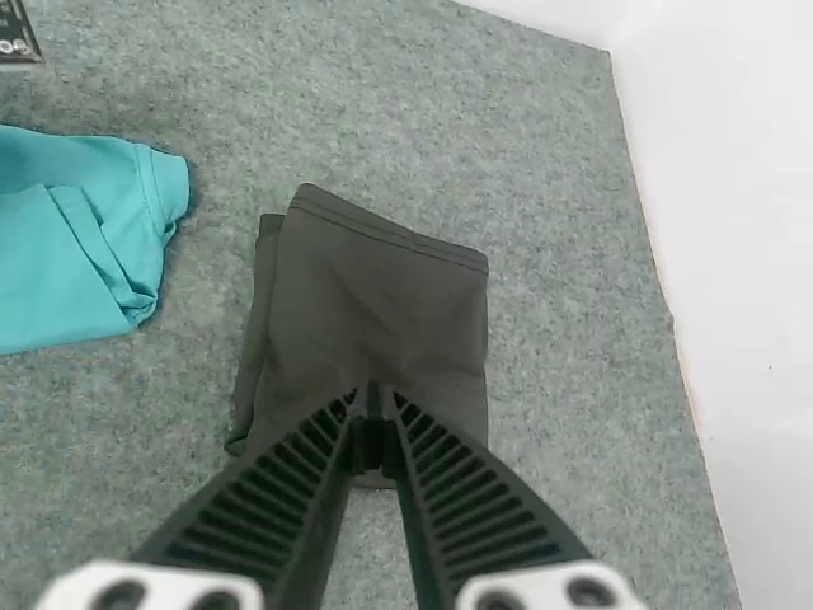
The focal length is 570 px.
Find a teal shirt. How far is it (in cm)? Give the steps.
Position in the image: (92, 206)
Edge pixels: (94, 137), (94, 337)
Size in the image = 337 - 137 = 200 px
True size ≈ 11.6 cm
Depth = focal length * true size / size in the image = 570 * 11.6 / 200 = 33.1 cm
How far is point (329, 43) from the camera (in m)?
0.452
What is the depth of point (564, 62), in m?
0.580
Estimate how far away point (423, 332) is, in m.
0.384
